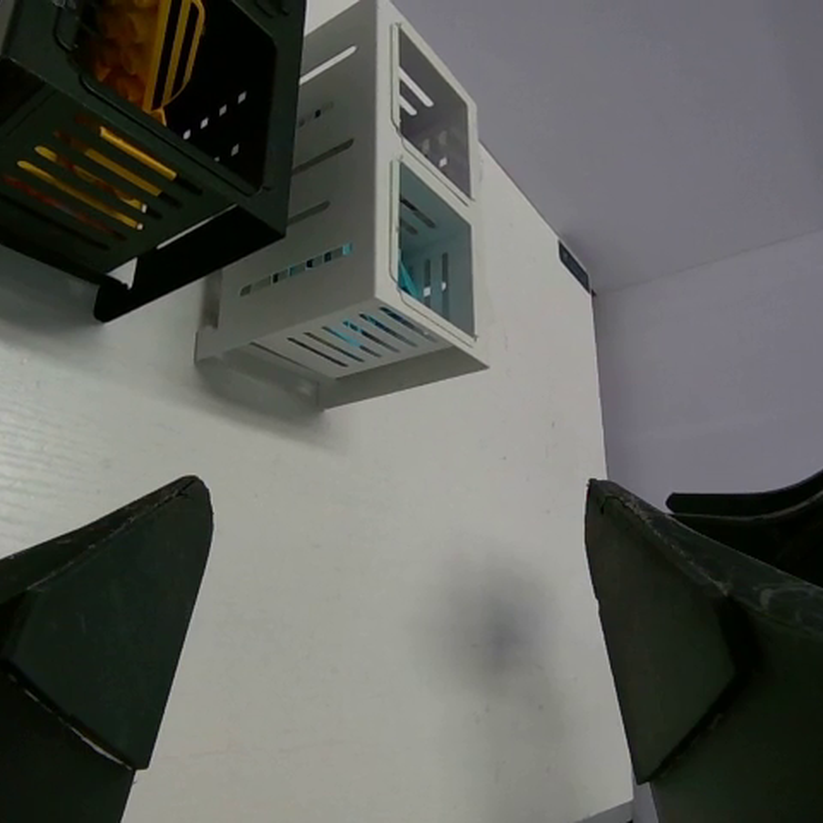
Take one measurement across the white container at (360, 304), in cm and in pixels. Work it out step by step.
Actual size ≈ 22.5 cm
Edges: (322, 404), (445, 67)
Apparent size = sqrt((445 - 322)^2 + (404 - 67)^2) = 359 px
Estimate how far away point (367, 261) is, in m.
0.32
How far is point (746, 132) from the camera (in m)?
0.75
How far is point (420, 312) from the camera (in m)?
0.34
